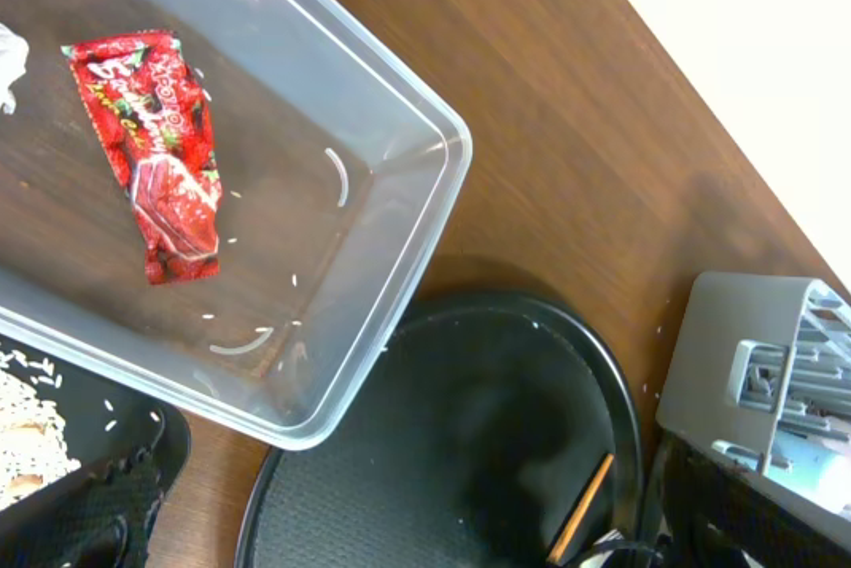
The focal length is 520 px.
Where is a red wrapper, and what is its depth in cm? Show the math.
Position in the image: (142, 91)
Opposite edges: (120, 35), (209, 276)
Apparent span = √((209 - 120)² + (276 - 35)²) = 257 px
Actual span ≈ 13.2 cm
Depth = focal length · actual span / apparent span = 520 · 13.2 / 257 = 26.7 cm
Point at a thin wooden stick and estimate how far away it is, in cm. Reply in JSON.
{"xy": [565, 536], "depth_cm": 44.7}
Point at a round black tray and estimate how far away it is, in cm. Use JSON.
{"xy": [441, 482], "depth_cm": 38.4}
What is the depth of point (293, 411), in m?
0.256
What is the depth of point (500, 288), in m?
0.404
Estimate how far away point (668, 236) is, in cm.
51.6
